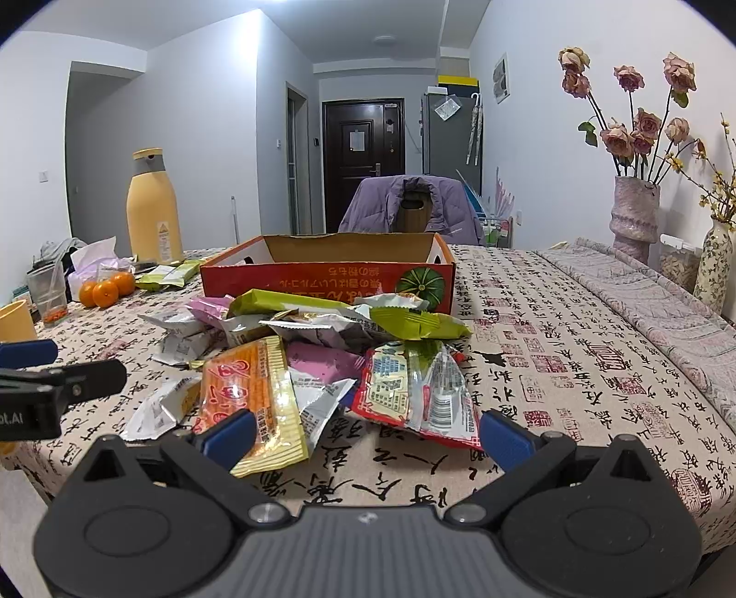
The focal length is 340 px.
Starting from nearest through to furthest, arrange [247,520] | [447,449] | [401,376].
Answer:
[247,520], [447,449], [401,376]

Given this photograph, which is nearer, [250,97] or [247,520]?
[247,520]

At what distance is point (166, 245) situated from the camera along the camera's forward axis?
709mm

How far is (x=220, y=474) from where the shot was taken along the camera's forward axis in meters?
0.065

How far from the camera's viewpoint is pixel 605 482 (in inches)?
2.12

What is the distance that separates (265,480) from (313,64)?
5149mm

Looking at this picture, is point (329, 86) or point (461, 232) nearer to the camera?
point (461, 232)

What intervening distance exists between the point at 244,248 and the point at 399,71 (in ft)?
15.725

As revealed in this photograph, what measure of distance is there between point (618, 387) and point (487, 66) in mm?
3084

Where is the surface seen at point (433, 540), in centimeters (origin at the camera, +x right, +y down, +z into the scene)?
(1.0, 3.4, 4.7)

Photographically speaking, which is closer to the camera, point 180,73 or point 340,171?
point 180,73

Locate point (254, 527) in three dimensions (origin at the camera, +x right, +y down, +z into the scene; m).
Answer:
(-0.020, 0.034, 0.051)

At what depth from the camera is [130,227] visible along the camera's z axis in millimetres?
664

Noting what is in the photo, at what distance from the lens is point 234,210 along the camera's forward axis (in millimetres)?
2772

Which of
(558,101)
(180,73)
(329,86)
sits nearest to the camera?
(558,101)

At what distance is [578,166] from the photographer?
106.4cm

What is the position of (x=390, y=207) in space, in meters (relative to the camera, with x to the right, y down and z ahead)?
(0.087, -0.505, 1.318)

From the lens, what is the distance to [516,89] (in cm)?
158.1

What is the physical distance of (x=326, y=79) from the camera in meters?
3.883

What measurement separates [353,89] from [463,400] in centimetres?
510.6

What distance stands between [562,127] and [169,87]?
10.945ft

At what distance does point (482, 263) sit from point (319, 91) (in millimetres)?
4801

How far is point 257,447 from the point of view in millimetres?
190
